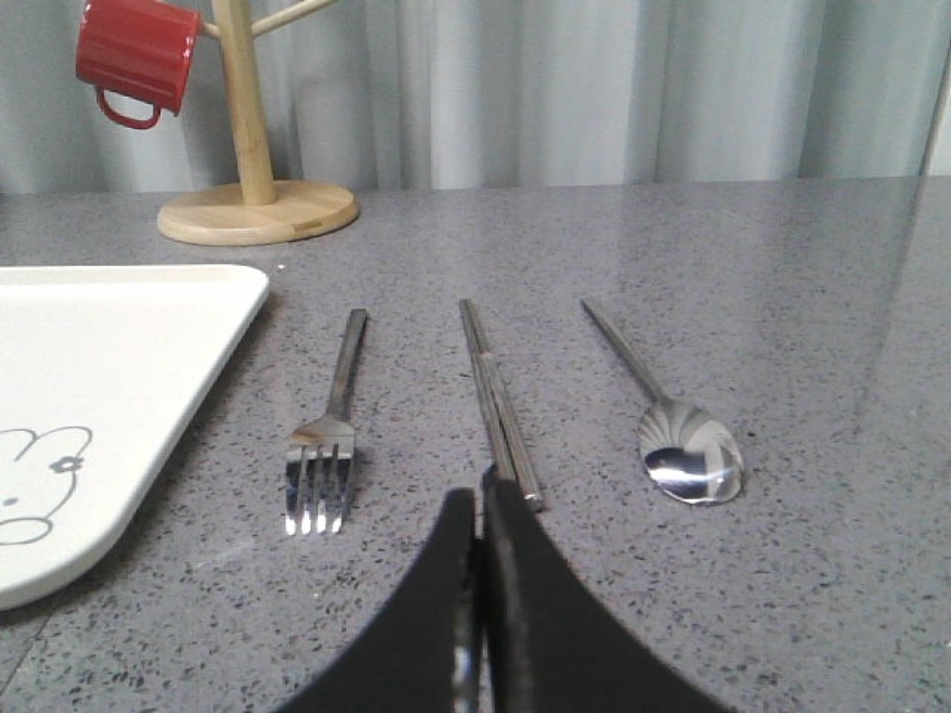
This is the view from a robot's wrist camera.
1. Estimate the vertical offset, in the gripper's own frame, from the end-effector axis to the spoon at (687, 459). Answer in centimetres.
down 6.3
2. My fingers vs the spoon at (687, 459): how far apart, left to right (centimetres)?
right 7.4
